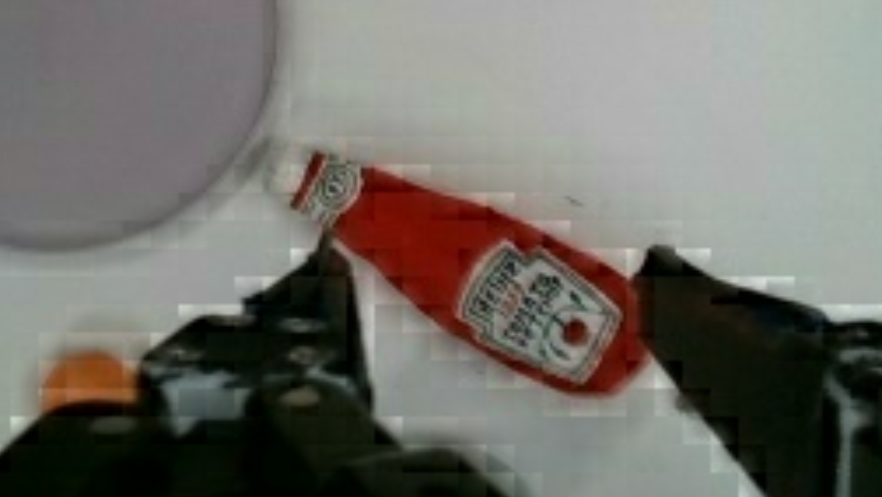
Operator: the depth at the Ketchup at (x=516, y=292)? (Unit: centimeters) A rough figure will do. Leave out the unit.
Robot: 54
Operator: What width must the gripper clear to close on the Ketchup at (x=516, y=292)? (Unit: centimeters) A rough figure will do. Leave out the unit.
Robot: 6
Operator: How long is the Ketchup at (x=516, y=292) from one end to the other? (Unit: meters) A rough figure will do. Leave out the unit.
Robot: 0.21
